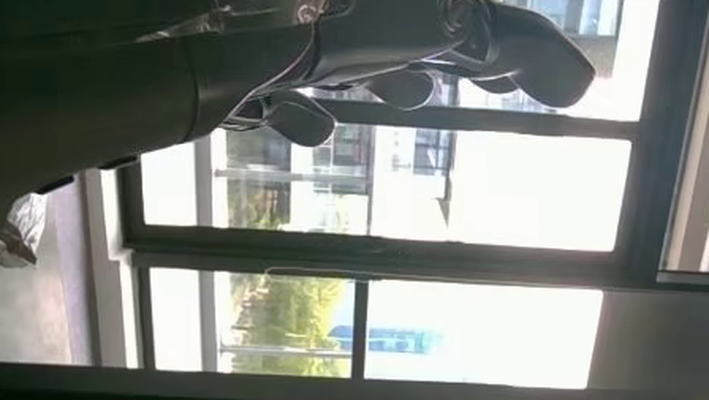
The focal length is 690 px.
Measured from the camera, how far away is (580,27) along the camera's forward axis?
243.7 centimetres

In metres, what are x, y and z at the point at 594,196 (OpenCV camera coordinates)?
(0.907, -0.011, 2.545)

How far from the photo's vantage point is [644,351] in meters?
2.512

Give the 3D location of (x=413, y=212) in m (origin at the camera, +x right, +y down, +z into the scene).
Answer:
(0.234, 0.053, 2.654)

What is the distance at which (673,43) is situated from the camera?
7.802 feet

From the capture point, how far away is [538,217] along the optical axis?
2.589 metres

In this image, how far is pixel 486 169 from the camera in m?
2.587

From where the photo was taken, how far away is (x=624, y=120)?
8.097ft

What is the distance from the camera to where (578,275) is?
8.292ft

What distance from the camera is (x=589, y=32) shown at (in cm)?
243.4

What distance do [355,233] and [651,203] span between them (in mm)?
1120

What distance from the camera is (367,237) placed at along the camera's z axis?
269.2cm

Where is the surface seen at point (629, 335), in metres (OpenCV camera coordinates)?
(1.052, 0.518, 2.516)
